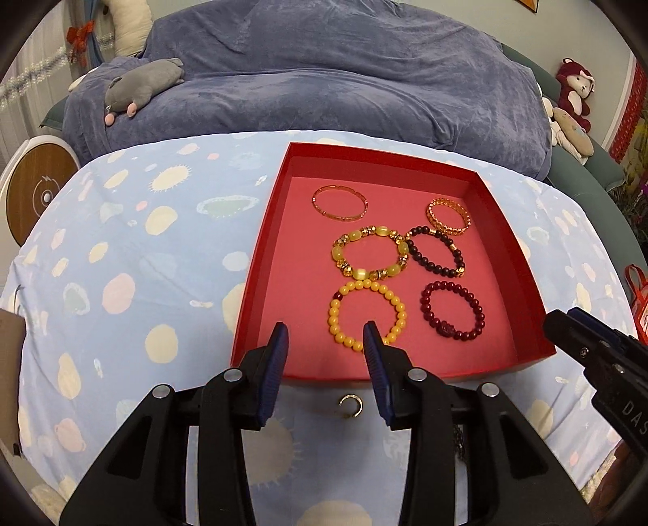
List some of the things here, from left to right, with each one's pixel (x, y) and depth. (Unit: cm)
red box: [294, 277], 21.0 cm
gold bracelet: [337, 255], 22.0 cm
yellow bead bracelet: [339, 337], 17.7 cm
black bead bracelet: [416, 255], 22.9 cm
gold bracelet: [435, 223], 25.9 cm
dark red bead bracelet: [443, 328], 18.4 cm

